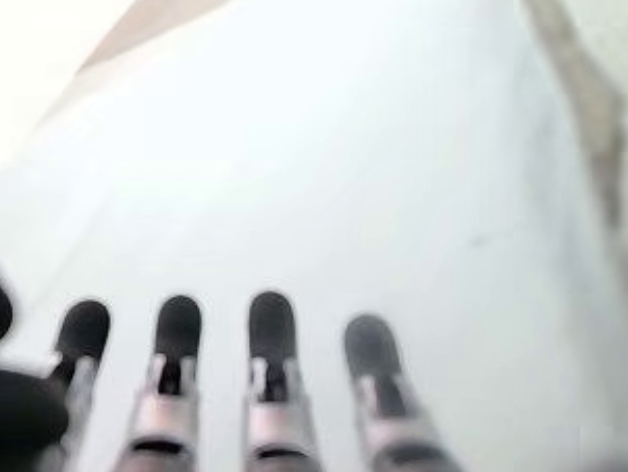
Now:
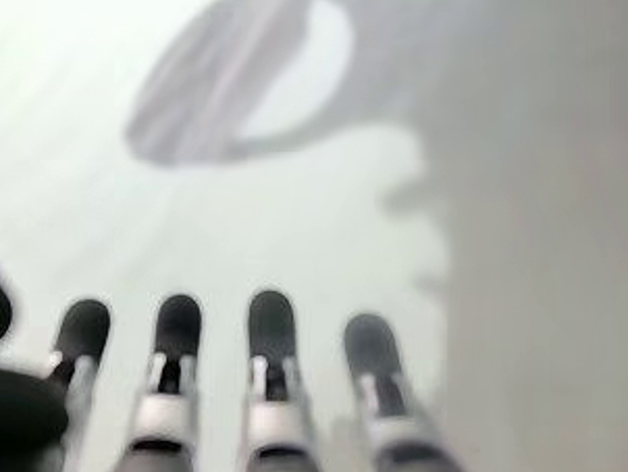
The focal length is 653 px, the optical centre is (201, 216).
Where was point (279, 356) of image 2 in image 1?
on the gripper
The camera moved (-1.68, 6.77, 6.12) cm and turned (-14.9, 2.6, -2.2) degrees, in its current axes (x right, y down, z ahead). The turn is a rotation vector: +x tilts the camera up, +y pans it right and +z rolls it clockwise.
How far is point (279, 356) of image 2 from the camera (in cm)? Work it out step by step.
Same point in image 1: it moves with the camera, so can't triangulate
Depth ≈ 14.5 cm
